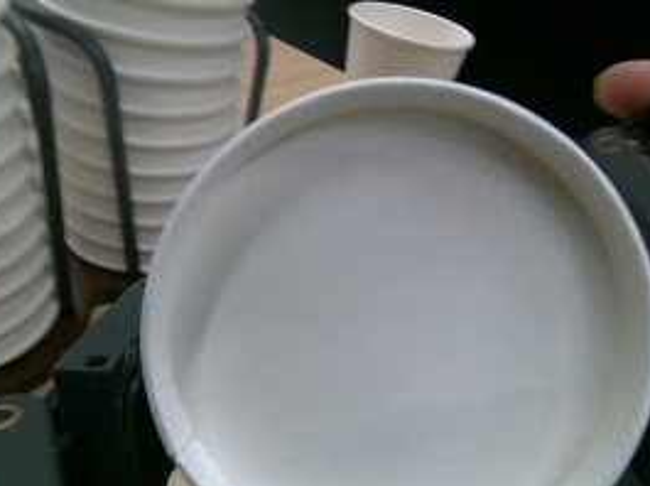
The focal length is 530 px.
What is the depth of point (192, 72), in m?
0.21
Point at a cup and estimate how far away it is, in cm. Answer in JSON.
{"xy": [405, 42], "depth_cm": 33.5}
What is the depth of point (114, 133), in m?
0.21
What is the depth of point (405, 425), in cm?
8.0
